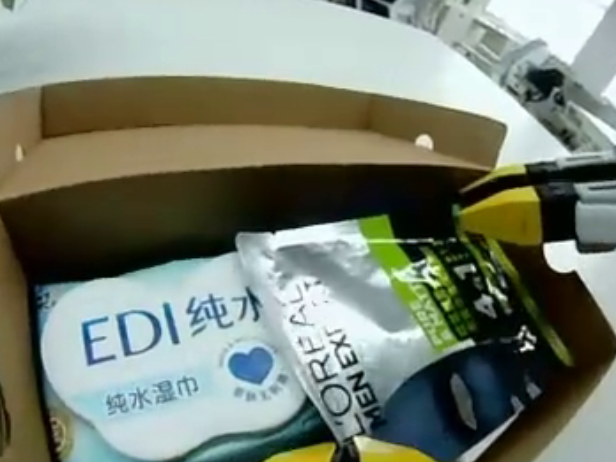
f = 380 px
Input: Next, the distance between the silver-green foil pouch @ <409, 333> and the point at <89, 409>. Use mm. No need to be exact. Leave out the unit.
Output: 127
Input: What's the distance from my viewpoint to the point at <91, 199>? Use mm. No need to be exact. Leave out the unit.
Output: 126
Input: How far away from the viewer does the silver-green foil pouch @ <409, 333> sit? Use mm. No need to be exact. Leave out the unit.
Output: 148
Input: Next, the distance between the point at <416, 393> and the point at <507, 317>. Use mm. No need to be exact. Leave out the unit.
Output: 80
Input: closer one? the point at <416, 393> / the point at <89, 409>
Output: point at <89, 409>
